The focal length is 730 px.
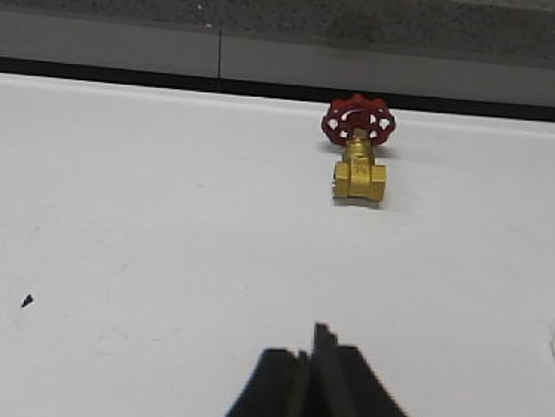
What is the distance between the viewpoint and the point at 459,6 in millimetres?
518

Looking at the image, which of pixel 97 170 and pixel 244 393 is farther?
pixel 97 170

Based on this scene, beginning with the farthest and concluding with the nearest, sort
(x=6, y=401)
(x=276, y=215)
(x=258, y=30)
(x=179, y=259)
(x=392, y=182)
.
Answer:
(x=258, y=30), (x=392, y=182), (x=276, y=215), (x=179, y=259), (x=6, y=401)

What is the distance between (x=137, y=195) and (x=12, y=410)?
16.8 cm

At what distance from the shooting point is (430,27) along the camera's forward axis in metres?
0.533

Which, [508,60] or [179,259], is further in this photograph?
[508,60]

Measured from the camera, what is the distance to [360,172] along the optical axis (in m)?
0.483

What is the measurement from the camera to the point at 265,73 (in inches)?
22.67

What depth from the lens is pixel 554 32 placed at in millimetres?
525

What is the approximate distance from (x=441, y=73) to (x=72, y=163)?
283mm

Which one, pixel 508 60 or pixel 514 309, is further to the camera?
pixel 508 60

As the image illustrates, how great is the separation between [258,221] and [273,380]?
0.363 metres

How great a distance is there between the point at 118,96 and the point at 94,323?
0.737ft

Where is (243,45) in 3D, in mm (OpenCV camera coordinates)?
(-26, -123, 558)

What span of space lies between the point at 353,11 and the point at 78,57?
0.215 meters

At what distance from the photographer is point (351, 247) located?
0.460 m

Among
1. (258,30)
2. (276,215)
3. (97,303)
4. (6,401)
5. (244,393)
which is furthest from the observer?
(258,30)

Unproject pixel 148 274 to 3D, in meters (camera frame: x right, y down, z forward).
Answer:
(-0.076, 0.039, 0.433)

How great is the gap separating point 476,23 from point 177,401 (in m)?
0.341

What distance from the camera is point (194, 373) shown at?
381 mm

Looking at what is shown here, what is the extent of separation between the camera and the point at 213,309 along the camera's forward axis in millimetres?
415

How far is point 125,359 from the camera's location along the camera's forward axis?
0.385 m

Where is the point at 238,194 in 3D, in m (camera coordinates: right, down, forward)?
(-0.026, -0.009, 0.492)
